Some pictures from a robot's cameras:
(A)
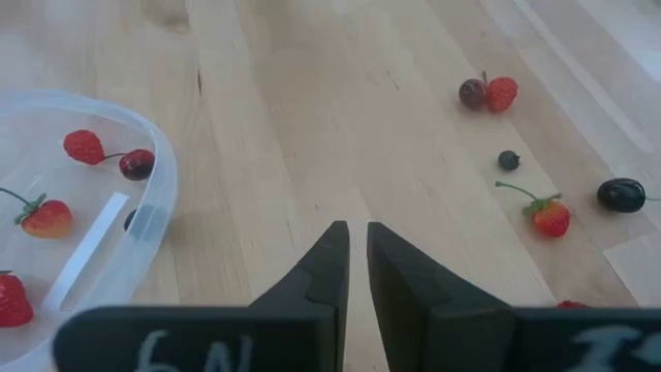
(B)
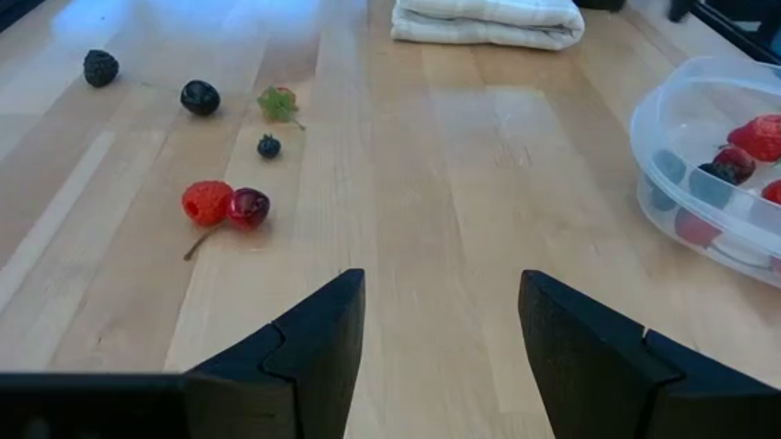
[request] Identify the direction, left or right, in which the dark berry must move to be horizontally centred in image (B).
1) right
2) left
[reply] 1
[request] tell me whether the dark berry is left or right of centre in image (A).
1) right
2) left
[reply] 1
